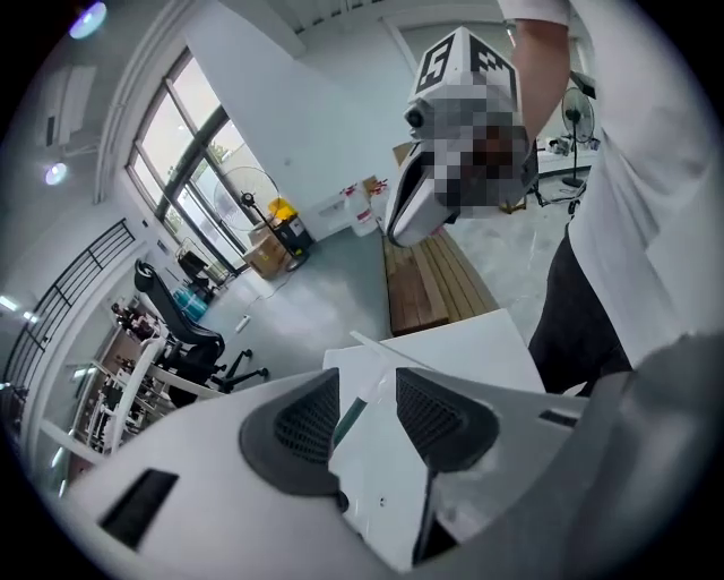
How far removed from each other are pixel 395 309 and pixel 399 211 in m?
1.000

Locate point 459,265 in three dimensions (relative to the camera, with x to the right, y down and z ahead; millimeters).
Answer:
(757, -176, 1247)

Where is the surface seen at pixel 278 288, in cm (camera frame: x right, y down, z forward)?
(-104.0, 0.5, 195.0)

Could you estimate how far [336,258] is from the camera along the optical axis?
5.945 ft

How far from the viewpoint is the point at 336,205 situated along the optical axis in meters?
2.195

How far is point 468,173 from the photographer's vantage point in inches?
3.71

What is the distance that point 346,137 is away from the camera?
167.7 cm

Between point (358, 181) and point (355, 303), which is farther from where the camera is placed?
point (358, 181)

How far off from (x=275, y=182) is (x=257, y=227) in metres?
0.704

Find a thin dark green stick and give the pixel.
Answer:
(348,417)

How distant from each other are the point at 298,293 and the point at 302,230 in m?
1.179

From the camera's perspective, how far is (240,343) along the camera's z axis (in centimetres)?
147.9

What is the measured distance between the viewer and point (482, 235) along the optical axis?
4.852ft

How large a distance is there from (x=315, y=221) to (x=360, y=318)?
182.6cm

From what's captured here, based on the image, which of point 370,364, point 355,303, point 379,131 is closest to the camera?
point 370,364

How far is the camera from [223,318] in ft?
7.092

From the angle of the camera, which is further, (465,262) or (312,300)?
(312,300)

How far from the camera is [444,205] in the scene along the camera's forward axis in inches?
4.62
